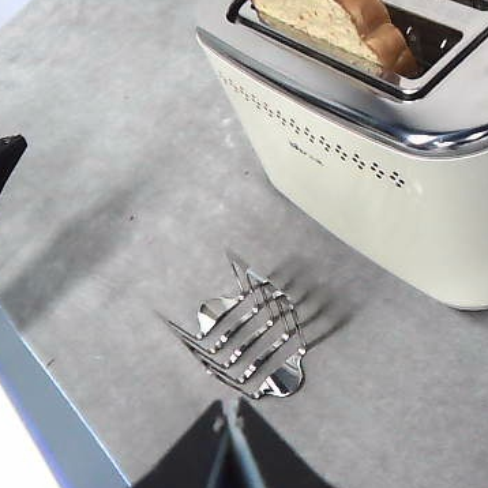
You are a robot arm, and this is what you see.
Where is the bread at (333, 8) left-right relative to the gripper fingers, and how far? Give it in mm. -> right by 50 millimetres
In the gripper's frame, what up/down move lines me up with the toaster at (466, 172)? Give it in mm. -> up by 21 millimetres
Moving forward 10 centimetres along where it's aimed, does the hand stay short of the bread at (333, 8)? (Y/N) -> Y
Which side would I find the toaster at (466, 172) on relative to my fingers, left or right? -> right
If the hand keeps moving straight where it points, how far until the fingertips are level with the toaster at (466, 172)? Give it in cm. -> 18.9 centimetres
